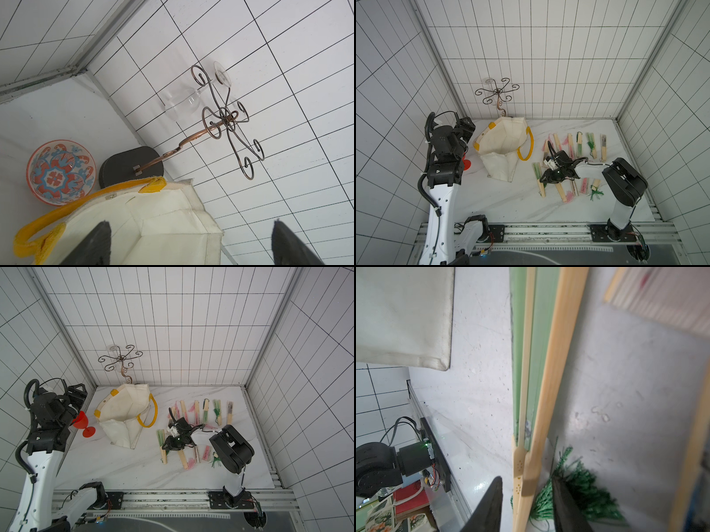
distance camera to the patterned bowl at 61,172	0.411m
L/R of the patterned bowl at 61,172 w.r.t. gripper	left
